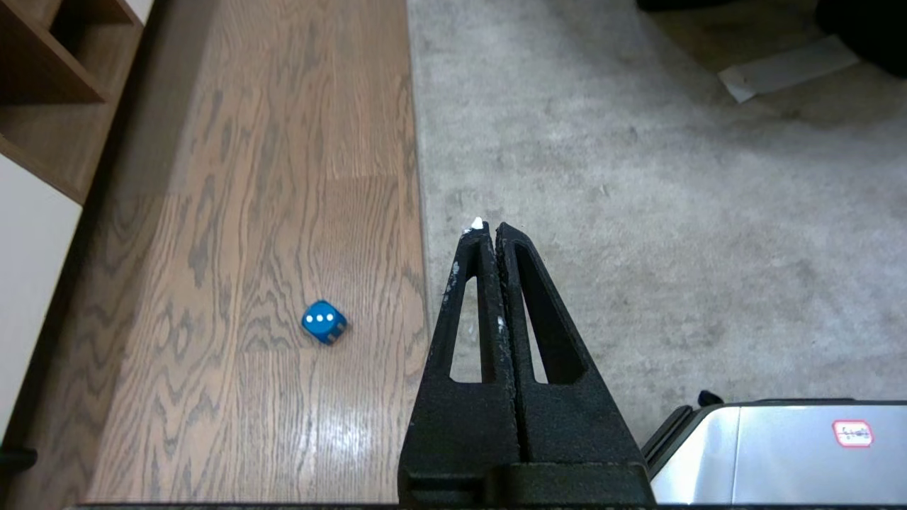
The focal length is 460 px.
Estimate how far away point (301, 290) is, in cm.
73.0
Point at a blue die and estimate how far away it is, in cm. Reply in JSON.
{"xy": [322, 319], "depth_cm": 65.6}
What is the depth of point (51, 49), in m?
0.630
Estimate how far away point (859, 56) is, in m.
0.886
